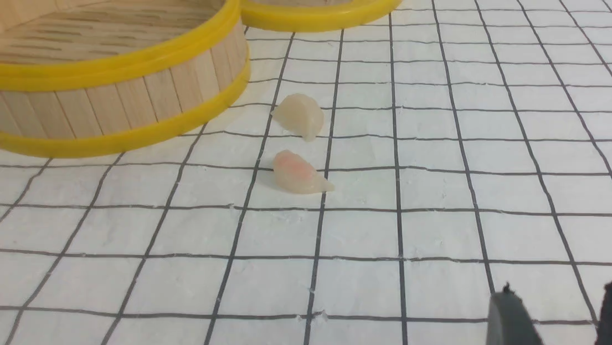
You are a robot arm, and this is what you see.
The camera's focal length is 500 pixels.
Cutting a strip off one side of this photo to lose the round bamboo steamer but keep the pale pinkish crescent dumplings, which side should I cut, left or right?
(A) left
(B) right

(A)

If you kept only the pixel columns with index below width / 2, would the round bamboo steamer still be visible?
(A) no
(B) yes

(B)

